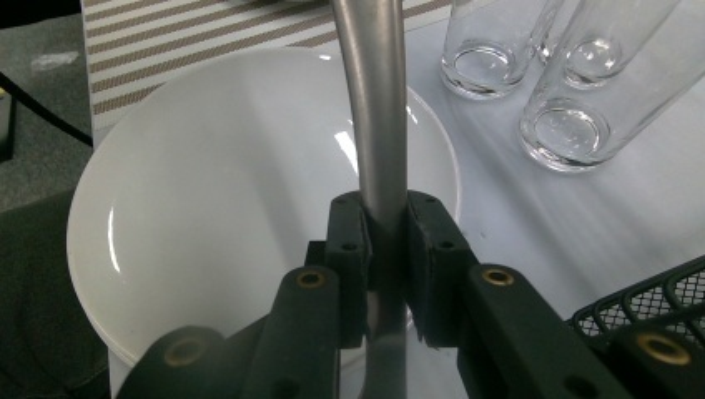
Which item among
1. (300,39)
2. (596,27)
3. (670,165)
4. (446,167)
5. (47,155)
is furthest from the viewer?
(47,155)

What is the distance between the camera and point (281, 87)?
238mm

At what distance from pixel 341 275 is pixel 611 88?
0.530ft

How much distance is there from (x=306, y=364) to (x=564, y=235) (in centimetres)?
18.9

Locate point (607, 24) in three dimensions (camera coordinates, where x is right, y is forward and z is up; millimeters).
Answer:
(104, 145, 71)

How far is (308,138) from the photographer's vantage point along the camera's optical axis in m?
0.222

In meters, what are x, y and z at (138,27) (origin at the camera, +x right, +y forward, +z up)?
(-0.175, 0.295, 0.141)

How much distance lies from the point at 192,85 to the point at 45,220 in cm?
20.5

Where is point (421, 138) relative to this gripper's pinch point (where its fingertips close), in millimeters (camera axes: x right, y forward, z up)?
(31, 92, 40)

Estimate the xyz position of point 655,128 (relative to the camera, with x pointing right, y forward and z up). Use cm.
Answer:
(19.4, 22.8, 4.4)

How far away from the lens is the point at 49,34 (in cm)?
137.9

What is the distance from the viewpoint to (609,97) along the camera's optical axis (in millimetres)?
165

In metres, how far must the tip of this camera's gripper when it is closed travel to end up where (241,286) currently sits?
0.097

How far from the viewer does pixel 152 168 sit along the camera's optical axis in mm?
207

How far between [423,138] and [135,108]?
0.173 m

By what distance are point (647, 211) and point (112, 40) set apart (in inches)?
15.40

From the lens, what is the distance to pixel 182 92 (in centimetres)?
22.8

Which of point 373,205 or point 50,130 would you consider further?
point 50,130

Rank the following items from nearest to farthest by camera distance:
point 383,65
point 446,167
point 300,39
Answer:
point 383,65
point 446,167
point 300,39

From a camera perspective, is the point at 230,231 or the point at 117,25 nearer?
the point at 230,231

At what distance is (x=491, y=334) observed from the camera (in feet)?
0.184

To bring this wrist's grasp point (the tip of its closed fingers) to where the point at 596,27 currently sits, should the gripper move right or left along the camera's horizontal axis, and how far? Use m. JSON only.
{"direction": "right", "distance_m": 0.094}

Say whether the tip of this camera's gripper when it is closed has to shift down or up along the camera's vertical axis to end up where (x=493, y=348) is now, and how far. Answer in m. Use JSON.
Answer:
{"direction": "down", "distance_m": 0.016}

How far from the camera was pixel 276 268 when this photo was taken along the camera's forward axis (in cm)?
18.1

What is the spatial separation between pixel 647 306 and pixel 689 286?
0.027 m

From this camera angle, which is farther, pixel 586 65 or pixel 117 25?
pixel 117 25

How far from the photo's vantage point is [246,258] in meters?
0.185
